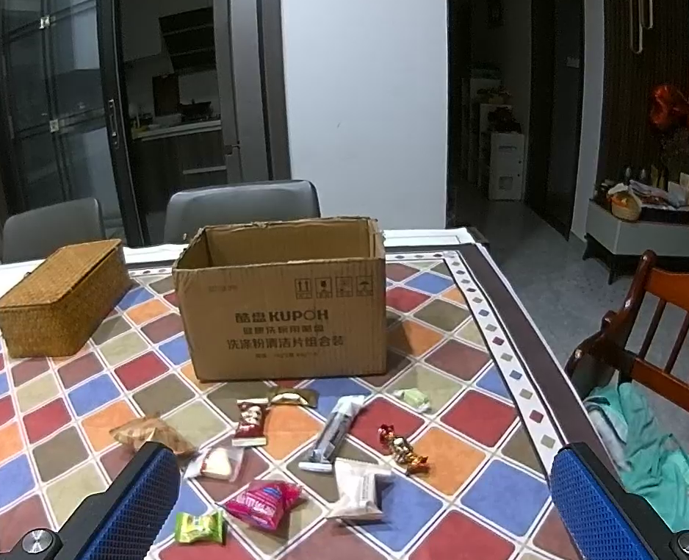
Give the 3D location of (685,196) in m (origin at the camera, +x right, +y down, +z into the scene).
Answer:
(2.013, -0.537, 2.110)

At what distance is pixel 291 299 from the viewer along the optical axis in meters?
0.476

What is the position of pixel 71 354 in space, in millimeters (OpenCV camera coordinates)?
(-418, 106, 597)

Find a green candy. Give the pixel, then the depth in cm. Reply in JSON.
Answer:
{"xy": [201, 528], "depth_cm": 32.6}

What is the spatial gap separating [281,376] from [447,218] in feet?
4.527

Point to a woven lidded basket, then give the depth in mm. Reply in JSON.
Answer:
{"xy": [62, 297], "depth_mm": 575}

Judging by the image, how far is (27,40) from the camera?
1.482 meters

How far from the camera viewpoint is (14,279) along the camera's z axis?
0.902 meters

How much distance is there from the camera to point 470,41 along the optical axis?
3.955 metres

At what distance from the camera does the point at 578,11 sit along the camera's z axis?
2369 millimetres

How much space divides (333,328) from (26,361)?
0.511 metres

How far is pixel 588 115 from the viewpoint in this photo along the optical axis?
2.413 metres

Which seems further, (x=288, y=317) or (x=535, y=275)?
(x=535, y=275)

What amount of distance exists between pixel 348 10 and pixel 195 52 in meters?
2.620

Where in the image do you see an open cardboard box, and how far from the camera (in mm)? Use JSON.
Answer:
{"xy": [286, 304], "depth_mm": 479}

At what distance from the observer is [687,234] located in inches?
81.42

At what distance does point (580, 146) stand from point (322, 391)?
2.771 metres

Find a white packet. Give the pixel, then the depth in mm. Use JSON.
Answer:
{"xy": [359, 492], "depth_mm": 343}

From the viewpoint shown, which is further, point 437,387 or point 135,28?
point 135,28

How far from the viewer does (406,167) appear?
167.1cm

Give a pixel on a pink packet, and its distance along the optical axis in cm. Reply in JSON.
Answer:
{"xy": [261, 503], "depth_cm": 32.7}

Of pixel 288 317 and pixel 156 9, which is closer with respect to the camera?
pixel 288 317

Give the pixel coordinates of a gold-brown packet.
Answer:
(150, 434)
